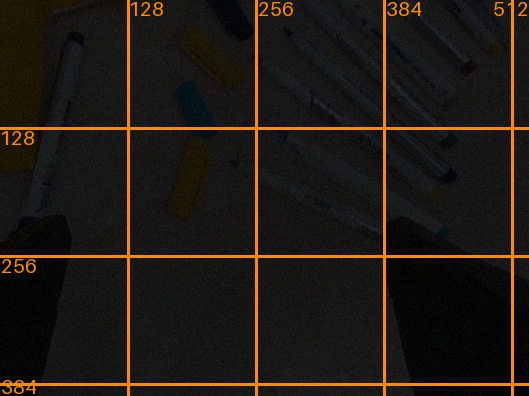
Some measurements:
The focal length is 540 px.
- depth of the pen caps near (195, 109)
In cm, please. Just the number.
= 28.0
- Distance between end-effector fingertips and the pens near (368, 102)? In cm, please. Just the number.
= 19.4
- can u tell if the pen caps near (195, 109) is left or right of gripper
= left
